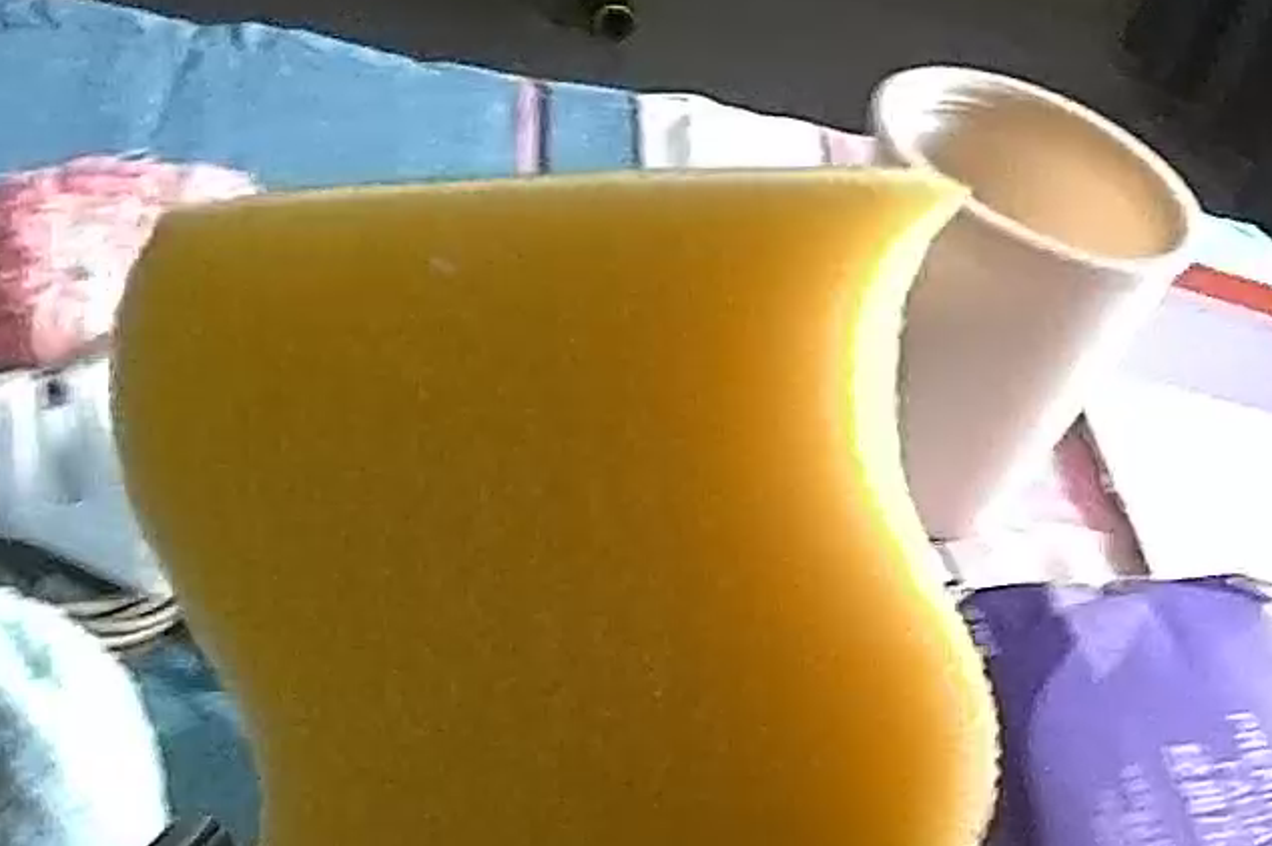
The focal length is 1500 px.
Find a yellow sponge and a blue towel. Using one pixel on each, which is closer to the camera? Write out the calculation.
Yellow sponge: pixel (558, 658), depth: about 10.8 cm
Blue towel: pixel (155, 77), depth: about 46.7 cm
Comparison: 10.8 < 46.7
Answer: yellow sponge
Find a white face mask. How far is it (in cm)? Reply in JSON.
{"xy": [51, 468], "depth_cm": 24.7}
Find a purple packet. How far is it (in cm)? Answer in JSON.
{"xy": [1182, 762], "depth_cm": 24.7}
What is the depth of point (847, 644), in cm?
10.7
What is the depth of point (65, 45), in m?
0.470
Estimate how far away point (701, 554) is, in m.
0.106
